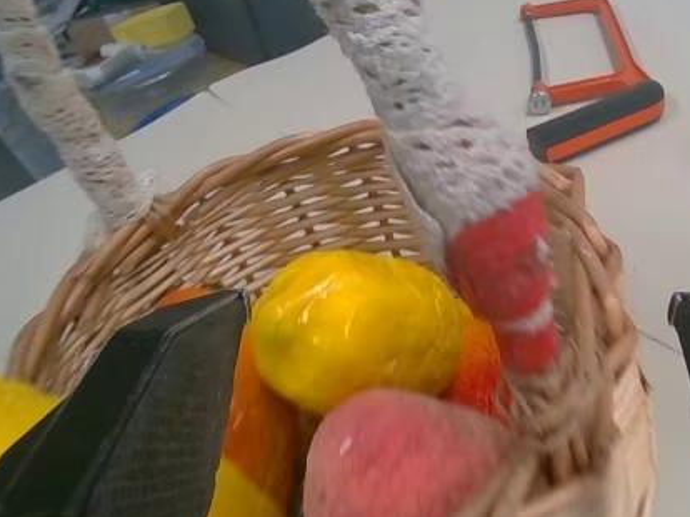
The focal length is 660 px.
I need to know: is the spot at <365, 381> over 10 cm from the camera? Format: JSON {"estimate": true}
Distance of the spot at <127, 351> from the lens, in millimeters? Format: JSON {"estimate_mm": 76}
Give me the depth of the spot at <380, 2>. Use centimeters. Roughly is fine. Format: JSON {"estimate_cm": 10}
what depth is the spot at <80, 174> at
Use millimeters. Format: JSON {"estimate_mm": 245}
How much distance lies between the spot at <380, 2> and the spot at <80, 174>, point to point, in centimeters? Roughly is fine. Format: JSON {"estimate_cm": 18}
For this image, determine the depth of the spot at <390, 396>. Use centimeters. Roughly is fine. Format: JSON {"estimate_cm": 17}
